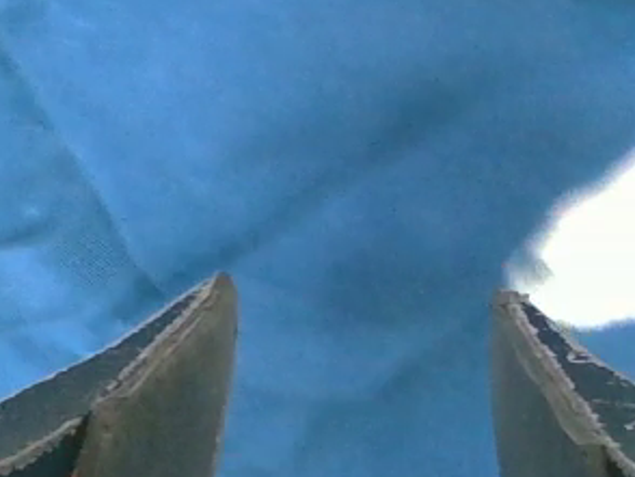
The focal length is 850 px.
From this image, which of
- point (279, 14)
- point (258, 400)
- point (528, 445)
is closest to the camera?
point (528, 445)

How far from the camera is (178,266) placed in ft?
0.789

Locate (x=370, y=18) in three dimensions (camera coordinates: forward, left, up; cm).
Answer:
(22.8, -1.5, 6.0)

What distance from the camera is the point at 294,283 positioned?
24.3 centimetres

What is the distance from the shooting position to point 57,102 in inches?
9.04

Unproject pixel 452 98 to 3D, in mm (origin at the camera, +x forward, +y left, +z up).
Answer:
(232, -38, 39)

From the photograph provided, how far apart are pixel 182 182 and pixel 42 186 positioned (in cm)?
3.7

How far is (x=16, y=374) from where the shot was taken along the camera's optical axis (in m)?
0.242

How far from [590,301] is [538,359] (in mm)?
150

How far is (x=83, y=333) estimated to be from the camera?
9.54 inches

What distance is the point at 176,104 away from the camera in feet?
0.757

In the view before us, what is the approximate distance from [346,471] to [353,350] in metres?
0.037

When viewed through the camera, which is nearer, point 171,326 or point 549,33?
point 171,326

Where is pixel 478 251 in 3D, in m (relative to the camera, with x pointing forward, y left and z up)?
(0.243, -0.047, -0.004)

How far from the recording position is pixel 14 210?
235 millimetres

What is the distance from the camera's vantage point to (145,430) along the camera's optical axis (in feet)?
0.327

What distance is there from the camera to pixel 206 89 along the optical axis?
0.230 meters

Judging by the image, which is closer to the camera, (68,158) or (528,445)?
(528,445)

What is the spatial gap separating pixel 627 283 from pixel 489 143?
6.1 cm

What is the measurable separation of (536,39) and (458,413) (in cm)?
11.2

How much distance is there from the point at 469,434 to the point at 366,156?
0.090 metres

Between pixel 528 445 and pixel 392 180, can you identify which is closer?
pixel 528 445

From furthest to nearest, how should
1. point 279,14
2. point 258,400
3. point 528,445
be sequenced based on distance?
point 258,400 > point 279,14 > point 528,445
